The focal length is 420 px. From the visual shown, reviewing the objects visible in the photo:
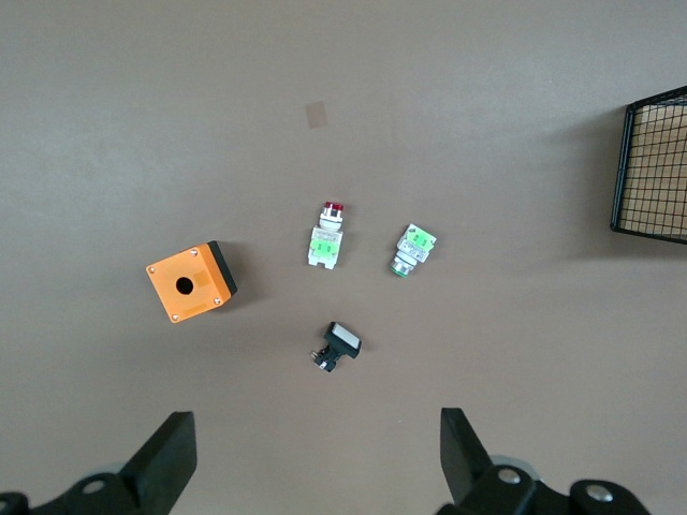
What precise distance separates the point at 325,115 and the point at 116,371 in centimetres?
46.5

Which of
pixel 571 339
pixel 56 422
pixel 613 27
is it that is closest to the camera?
pixel 613 27

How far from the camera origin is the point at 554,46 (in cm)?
49.7

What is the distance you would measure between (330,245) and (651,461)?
1.841 feet

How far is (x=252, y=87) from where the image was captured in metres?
0.52

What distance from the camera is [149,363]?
0.59 meters

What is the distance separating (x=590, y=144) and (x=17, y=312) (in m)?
0.80

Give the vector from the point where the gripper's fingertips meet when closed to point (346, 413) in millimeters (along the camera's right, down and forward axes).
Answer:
(9, 156, 433)

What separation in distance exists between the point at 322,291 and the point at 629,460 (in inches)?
20.06

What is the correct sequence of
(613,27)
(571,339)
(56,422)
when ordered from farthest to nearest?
1. (56,422)
2. (571,339)
3. (613,27)

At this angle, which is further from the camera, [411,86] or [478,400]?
[478,400]

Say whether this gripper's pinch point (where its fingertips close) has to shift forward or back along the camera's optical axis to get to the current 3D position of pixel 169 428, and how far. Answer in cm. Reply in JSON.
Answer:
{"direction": "back", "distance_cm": 3.0}

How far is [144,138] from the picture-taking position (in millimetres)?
532

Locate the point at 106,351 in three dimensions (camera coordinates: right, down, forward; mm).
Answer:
(-343, 128, 590)

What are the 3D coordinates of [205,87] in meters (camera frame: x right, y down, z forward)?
(-0.177, -0.219, 0.518)

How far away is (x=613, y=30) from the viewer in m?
0.49

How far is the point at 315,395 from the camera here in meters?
0.59

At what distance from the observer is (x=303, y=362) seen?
0.58m

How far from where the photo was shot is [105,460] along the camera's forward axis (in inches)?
24.59

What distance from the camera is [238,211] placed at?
546 millimetres

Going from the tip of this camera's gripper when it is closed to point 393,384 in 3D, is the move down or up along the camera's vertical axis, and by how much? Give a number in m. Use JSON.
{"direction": "down", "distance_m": 0.111}

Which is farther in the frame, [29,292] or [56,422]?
[56,422]

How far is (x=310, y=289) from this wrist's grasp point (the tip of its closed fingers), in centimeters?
40.2

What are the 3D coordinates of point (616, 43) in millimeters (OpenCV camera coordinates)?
(323, -262, 495)

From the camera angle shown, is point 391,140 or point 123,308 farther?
point 123,308

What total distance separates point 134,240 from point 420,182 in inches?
15.26

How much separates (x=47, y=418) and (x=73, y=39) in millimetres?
531
